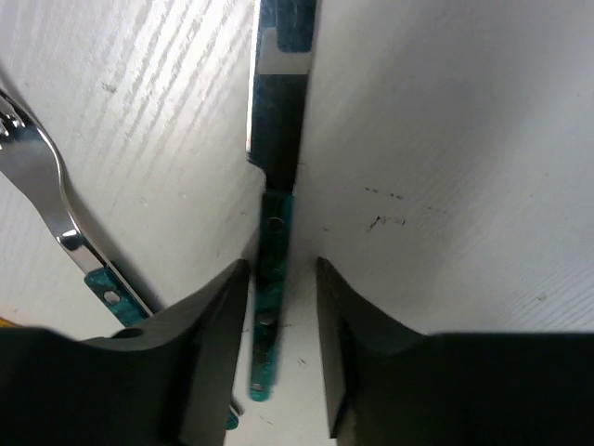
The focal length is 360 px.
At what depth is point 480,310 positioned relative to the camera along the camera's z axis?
0.532 ft

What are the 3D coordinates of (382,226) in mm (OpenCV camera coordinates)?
(33, -1, 141)

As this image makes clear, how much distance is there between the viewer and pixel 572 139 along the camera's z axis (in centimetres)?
12.4

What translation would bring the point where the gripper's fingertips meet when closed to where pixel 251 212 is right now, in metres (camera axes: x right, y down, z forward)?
(-0.011, -0.023, -0.012)

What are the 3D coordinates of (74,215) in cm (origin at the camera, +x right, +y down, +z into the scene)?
(-8.5, -0.5, 13.7)

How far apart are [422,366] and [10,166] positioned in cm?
15.1

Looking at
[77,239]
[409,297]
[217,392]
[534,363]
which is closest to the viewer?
[534,363]

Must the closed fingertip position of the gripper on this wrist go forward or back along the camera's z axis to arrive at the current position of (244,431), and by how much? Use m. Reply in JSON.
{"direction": "forward", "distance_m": 0.059}

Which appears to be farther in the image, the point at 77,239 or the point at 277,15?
the point at 77,239

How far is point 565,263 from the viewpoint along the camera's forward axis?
0.15m

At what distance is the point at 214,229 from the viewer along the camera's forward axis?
142 mm

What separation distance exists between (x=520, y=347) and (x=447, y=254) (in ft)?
0.40

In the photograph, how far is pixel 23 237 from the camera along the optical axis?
0.472ft

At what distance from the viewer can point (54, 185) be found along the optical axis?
5.15 inches

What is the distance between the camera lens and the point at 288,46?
110mm

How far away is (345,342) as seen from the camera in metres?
0.07

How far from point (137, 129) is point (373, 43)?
0.268 feet

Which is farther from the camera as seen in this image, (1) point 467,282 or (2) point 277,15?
(1) point 467,282

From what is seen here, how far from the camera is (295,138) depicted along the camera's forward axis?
12.4 centimetres

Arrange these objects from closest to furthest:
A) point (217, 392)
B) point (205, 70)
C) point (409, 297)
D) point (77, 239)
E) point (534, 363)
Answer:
point (534, 363) < point (217, 392) < point (205, 70) < point (77, 239) < point (409, 297)

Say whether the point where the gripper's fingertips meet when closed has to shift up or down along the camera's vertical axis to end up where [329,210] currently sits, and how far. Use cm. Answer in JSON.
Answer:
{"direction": "up", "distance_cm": 2.3}

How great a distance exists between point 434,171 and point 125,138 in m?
0.11

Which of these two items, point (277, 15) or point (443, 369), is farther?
point (277, 15)

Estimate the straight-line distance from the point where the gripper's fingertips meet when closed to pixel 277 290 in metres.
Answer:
0.01

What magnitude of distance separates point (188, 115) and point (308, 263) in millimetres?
72

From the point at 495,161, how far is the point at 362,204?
0.05 meters

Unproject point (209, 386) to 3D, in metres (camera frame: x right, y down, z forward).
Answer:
(-0.020, 0.035, 0.081)
